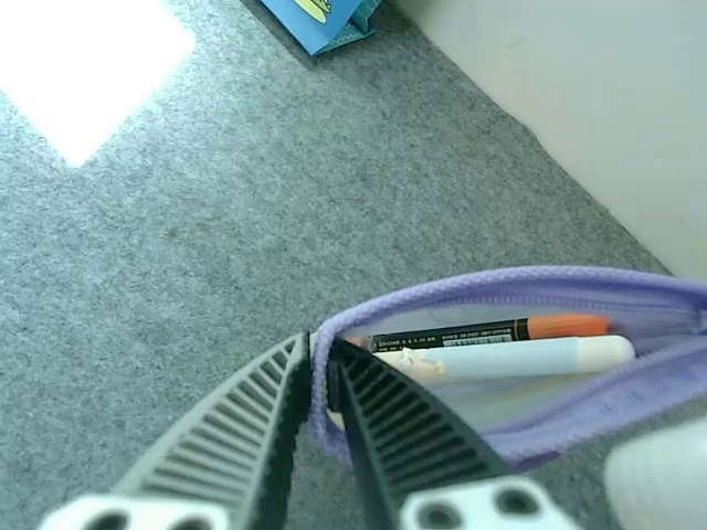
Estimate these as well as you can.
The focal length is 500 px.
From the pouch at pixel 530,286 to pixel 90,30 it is 365 mm.
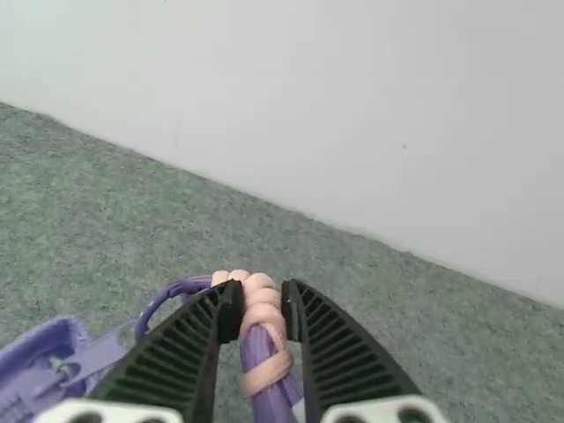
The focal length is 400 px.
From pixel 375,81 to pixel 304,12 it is 87 mm.
